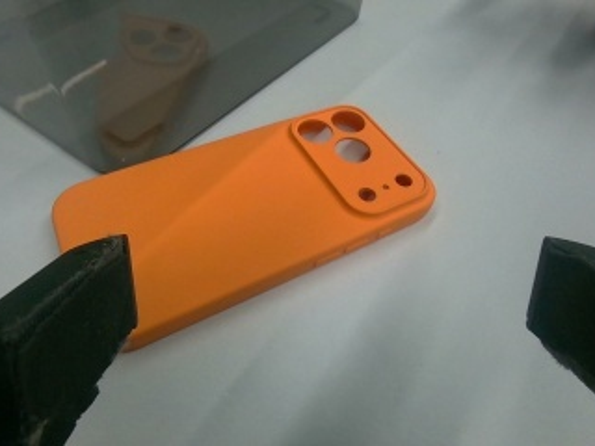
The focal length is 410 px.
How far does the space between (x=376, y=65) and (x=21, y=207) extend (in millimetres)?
214

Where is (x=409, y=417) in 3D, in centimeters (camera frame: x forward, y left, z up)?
(13.6, -3.8, -6.6)

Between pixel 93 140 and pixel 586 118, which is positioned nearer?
pixel 93 140

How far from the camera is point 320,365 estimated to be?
144mm

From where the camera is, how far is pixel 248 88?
229mm

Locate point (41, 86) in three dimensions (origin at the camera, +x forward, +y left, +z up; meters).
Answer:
(0.155, 0.099, 0.053)

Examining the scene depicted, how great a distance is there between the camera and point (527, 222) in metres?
0.19

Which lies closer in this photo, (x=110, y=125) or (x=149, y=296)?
(x=149, y=296)

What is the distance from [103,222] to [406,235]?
0.418 feet

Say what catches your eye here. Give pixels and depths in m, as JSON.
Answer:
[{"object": "case", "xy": [237, 214], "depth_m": 0.164}]

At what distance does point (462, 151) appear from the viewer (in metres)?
0.22

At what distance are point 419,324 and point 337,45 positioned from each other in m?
0.20

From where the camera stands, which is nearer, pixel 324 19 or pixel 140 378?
pixel 140 378

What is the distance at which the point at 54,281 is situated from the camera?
6.9cm

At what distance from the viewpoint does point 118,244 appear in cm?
8.3

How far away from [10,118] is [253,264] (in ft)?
0.51

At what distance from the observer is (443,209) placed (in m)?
0.19

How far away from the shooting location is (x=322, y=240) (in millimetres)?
160
